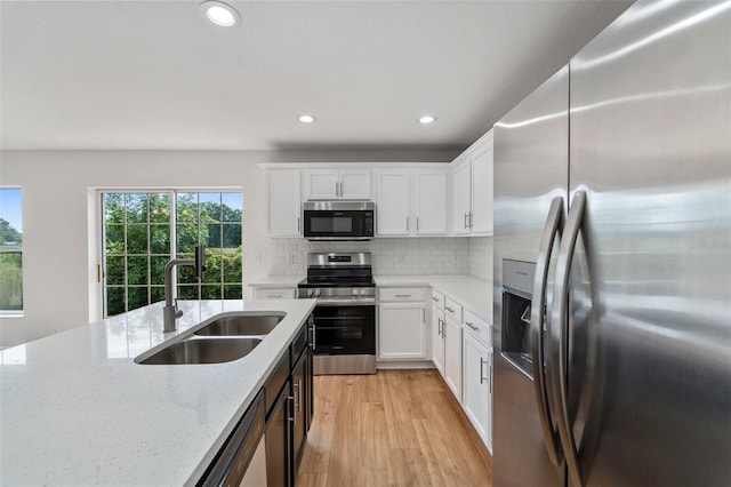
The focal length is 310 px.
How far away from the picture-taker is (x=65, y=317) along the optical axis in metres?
3.84

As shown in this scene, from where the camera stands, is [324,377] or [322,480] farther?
[324,377]

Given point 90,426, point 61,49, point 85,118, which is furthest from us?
point 85,118

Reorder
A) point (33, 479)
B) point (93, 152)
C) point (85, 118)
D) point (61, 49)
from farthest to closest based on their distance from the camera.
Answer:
point (93, 152) → point (85, 118) → point (61, 49) → point (33, 479)

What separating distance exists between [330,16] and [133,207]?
12.2 feet

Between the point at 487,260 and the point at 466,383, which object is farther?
the point at 487,260

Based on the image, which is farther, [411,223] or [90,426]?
[411,223]

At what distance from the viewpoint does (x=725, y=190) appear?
539mm

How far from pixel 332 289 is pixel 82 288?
3.21 m

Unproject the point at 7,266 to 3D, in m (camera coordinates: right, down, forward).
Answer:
(-4.36, 0.29, 3.82)

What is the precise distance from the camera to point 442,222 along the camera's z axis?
3.49 meters

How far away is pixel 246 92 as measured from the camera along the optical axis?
7.47 ft

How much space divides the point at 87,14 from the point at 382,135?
232cm

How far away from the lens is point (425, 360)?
327cm

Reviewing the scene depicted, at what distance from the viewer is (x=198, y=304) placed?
1.97 meters

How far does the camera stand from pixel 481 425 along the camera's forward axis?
1882 mm

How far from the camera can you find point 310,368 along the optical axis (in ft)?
6.57

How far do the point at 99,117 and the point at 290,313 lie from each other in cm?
263

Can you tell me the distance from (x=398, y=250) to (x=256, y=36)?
267 centimetres

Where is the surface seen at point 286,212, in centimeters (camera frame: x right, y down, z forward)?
(-88, -35, 347)

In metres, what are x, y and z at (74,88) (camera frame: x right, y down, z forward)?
(-2.06, -1.10, 2.23)

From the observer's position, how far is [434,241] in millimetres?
3834

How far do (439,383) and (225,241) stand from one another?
294 centimetres
